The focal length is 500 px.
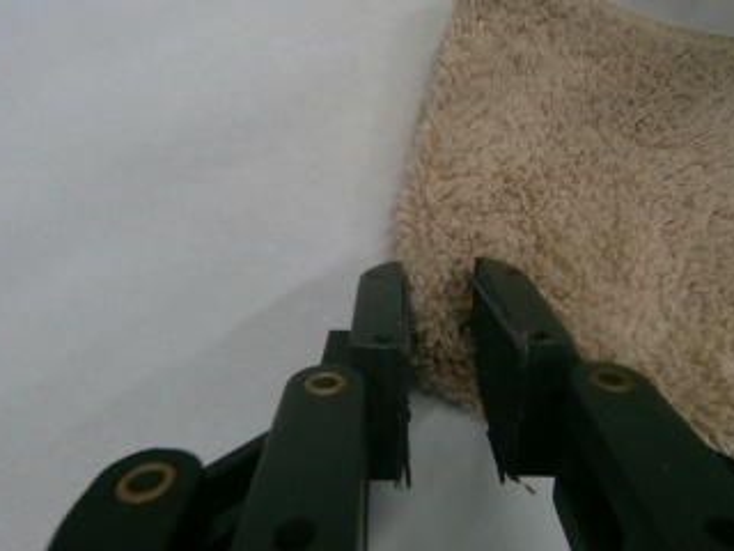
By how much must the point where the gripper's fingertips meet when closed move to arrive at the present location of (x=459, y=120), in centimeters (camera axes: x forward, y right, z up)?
(0.6, 0.8, 4.5)

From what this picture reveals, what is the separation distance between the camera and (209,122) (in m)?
0.134

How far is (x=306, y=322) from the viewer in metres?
0.113

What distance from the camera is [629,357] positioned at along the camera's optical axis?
9.2 cm

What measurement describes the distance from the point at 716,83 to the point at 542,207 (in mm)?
80

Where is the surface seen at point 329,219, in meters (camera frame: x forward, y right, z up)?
(0.125, -0.009, 0.014)

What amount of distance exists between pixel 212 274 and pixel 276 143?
0.041 m

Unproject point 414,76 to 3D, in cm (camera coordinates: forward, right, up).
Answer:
(15.0, 1.4, 6.0)

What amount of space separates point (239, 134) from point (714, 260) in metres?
0.117

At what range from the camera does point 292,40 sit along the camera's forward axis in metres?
0.151

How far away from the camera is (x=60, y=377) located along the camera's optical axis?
0.335 feet

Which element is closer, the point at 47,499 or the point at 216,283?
the point at 47,499

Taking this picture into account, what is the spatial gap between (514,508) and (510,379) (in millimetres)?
43

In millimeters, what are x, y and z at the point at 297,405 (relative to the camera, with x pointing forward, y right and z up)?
(63, -9, -16)

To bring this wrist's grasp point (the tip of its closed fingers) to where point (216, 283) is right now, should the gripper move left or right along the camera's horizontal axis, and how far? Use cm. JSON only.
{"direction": "left", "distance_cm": 4.8}

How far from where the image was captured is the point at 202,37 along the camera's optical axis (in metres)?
0.147

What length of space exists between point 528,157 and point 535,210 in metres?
0.016

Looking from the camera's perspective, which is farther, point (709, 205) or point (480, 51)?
point (480, 51)

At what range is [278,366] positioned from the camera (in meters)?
0.108

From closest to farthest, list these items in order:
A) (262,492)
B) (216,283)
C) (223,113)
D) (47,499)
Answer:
(262,492) → (47,499) → (216,283) → (223,113)

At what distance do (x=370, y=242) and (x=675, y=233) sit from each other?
68 millimetres

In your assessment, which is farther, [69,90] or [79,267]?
[69,90]

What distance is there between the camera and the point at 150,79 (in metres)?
0.138

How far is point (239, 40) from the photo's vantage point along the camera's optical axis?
0.148 m

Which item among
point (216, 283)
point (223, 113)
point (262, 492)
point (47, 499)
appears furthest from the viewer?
point (223, 113)

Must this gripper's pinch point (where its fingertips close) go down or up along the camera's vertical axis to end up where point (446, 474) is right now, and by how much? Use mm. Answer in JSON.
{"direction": "down", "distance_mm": 33}

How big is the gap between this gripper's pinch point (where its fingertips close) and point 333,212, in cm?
3.5
